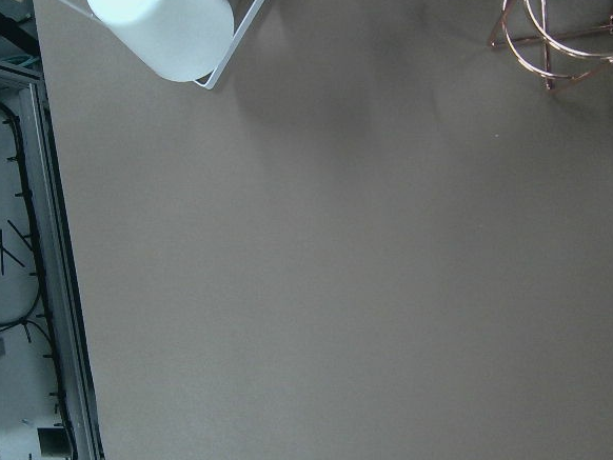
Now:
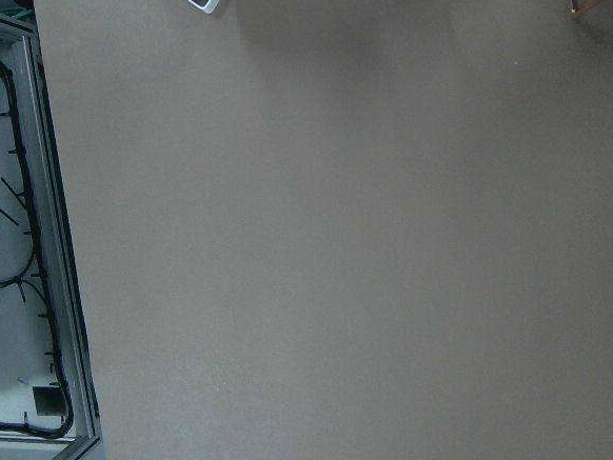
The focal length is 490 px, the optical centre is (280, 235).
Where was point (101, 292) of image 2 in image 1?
[108, 350]
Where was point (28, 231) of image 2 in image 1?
[34, 272]
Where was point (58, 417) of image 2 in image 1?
[62, 459]
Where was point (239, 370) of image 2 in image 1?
[242, 426]
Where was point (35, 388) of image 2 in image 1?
[39, 430]
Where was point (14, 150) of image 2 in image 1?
[20, 193]
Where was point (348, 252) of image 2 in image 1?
[344, 311]
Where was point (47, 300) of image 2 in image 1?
[53, 340]
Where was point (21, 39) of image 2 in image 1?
[28, 86]
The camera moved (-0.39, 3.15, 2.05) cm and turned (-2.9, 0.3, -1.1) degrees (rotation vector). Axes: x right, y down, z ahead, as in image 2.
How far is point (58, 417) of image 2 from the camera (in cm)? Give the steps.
Match in image 1: (62, 459)
Lens distortion: small
Without the rotation = (62, 459) rotated by (2.9, -0.3, 1.1) degrees = (60, 426)
Parallax in y = 426 − 417 = 9 px, too small to triangulate
Estimated depth ≈ 131.6 cm
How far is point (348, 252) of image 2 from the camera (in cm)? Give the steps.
Match in image 1: (344, 311)
Lens distortion: small
Without the rotation = (344, 311) rotated by (2.9, -0.3, 1.1) degrees = (340, 287)
Parallax in y = 287 − 252 = 35 px
Pixels from centre = 287 − 235 = 52 px
Depth = (focal length × move down − pixels from centre × move ahead) / parallax = (490 × 3.15 − 52 × 2.05) / 35 = (1543.5 − 106.6) / 35 = 1436.9 / 35 = 41.1 cm
